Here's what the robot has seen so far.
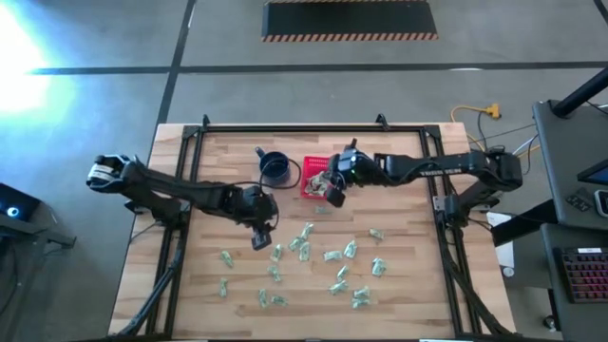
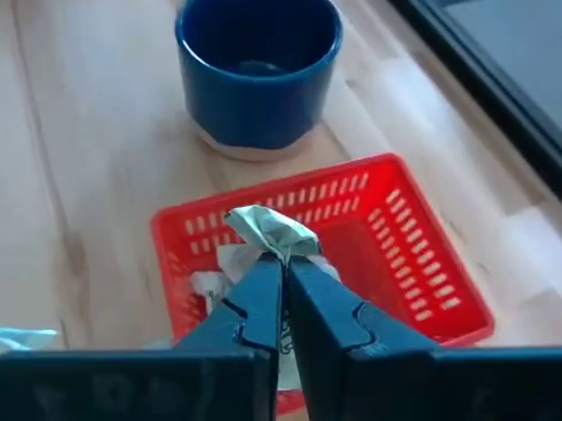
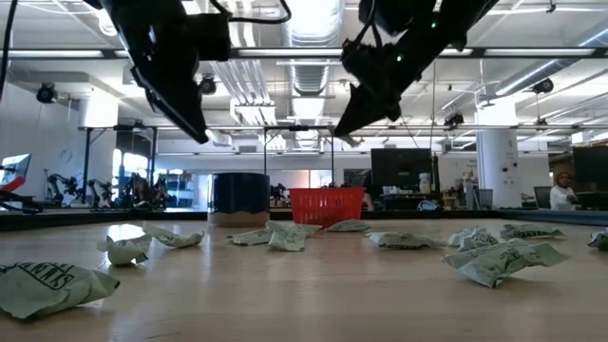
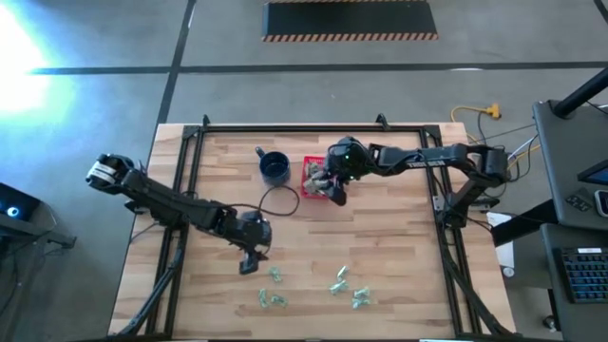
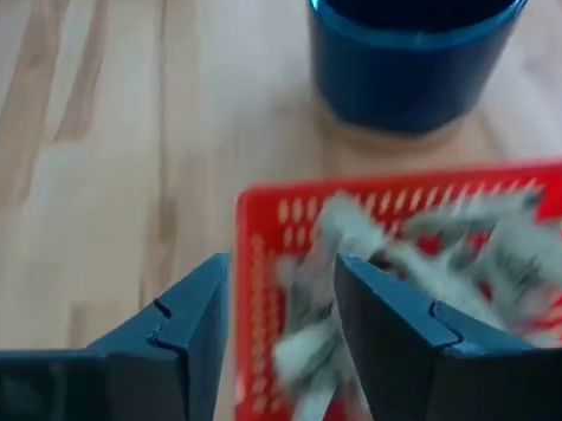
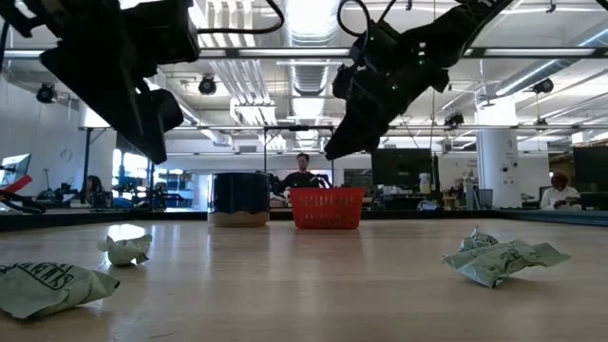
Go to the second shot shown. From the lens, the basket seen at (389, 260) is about 10 in away.
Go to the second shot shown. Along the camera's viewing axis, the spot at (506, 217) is 12 in out.
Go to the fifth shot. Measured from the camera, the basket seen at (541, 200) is 7 in away.
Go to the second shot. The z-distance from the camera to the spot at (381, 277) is 10 in.
